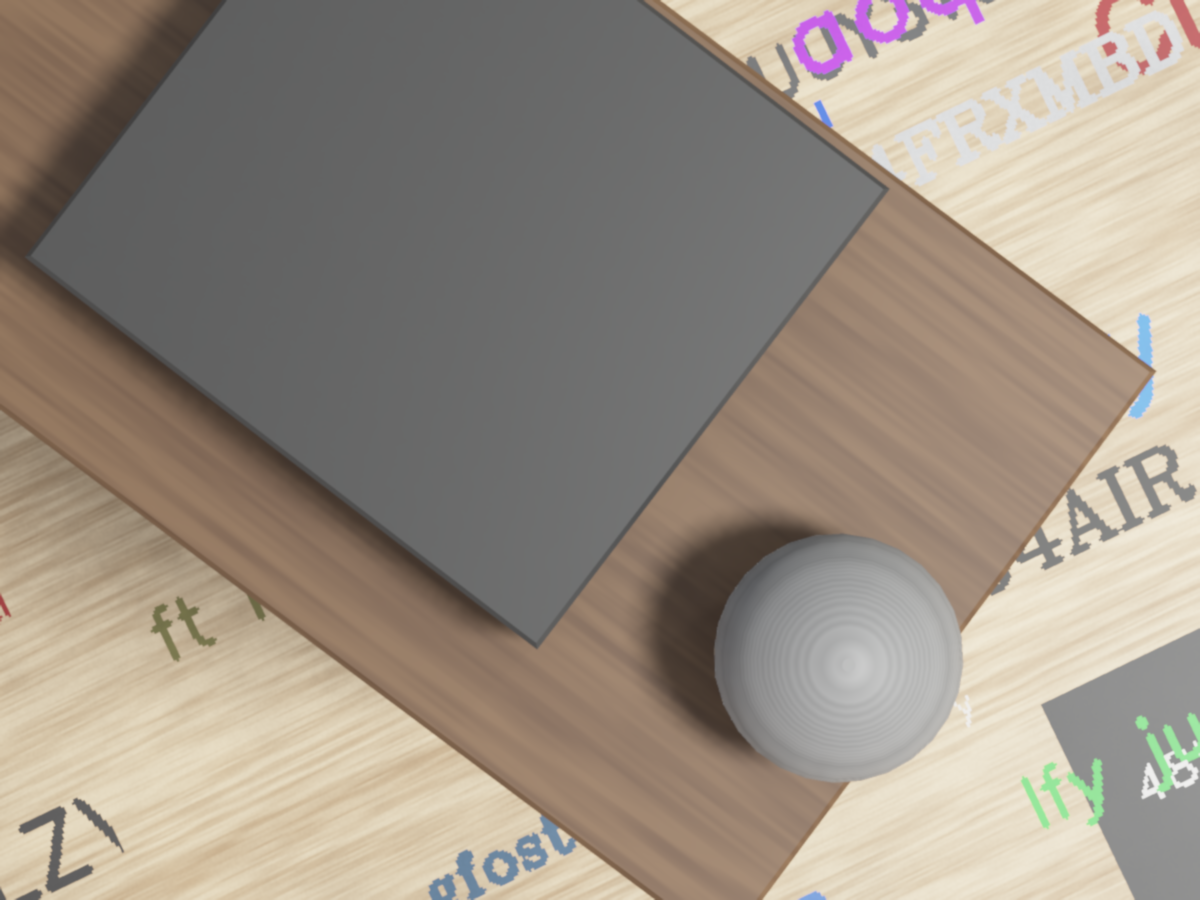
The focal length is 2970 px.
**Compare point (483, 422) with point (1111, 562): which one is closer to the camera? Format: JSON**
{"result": "point (483, 422)"}

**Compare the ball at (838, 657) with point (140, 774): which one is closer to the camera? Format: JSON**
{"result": "ball at (838, 657)"}

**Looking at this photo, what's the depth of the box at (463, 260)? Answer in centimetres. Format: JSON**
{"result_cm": 47.2}

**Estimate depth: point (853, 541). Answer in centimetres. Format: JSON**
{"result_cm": 47.1}

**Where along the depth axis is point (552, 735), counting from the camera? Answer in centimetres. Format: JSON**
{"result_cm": 49.7}

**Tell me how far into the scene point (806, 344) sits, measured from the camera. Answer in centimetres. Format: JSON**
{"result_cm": 49.7}

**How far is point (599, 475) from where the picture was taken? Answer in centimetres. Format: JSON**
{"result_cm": 47.1}

